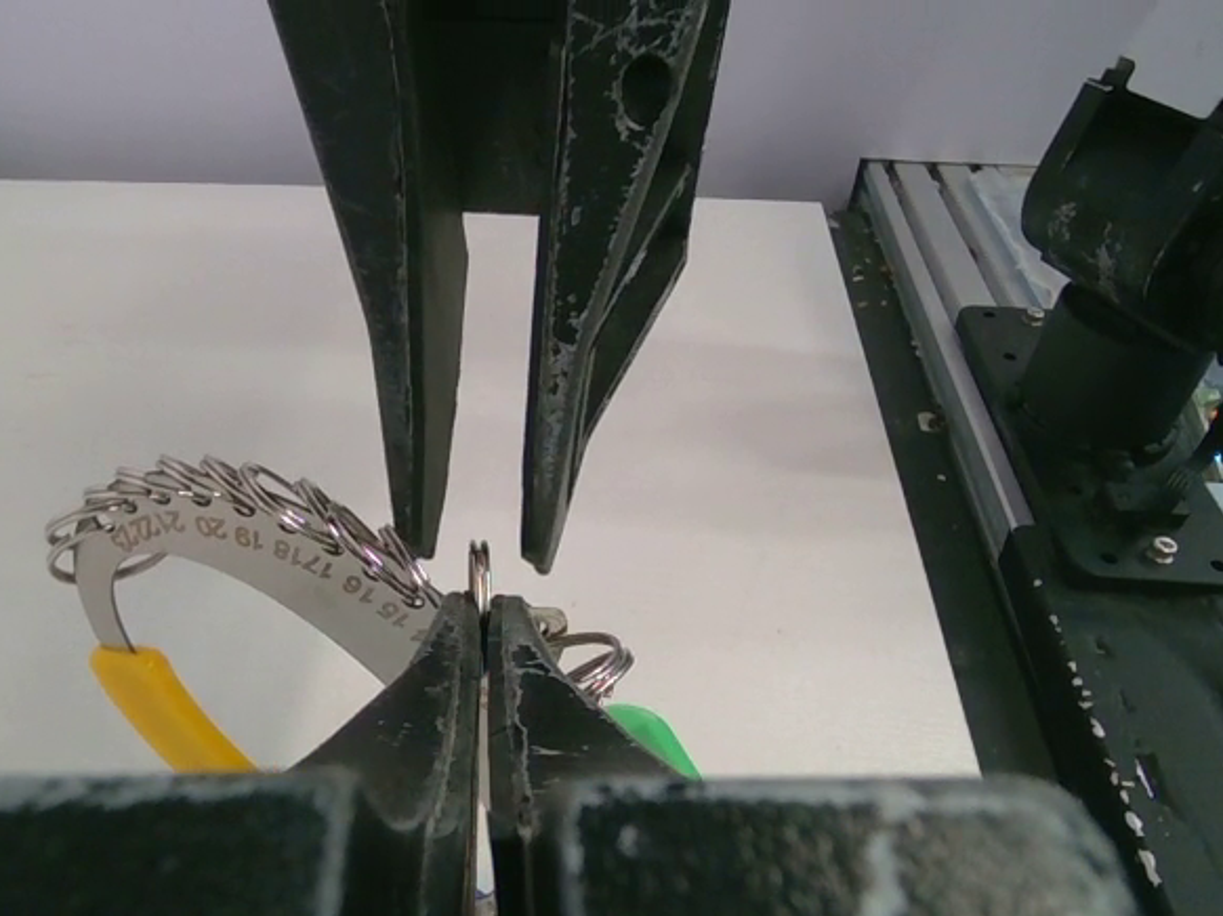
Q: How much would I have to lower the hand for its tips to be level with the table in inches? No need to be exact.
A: 6
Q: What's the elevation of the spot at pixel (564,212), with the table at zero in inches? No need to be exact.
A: 8
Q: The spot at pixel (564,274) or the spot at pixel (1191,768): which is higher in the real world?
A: spot at pixel (564,274)
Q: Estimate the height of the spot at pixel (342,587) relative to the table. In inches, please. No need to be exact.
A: 6
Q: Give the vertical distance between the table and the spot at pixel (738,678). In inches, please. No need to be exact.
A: 0
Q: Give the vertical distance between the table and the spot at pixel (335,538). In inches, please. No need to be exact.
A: 6
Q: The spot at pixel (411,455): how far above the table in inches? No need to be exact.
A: 7
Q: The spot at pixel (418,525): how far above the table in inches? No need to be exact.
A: 6
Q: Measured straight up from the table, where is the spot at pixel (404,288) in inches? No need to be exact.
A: 8
